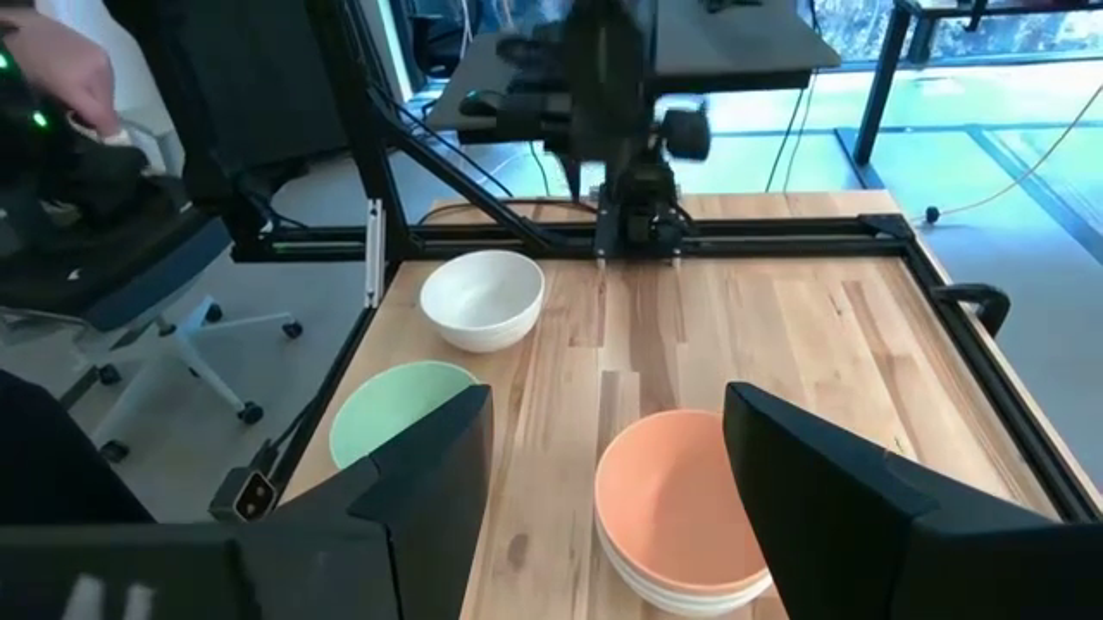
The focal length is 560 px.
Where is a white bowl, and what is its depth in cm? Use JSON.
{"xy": [485, 290], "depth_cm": 74.0}
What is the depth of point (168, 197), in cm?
171.2
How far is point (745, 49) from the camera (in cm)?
111.5
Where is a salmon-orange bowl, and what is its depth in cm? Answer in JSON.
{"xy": [676, 531], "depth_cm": 43.8}
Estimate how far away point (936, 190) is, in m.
2.618
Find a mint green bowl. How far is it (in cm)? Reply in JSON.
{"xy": [411, 388], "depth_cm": 59.3}
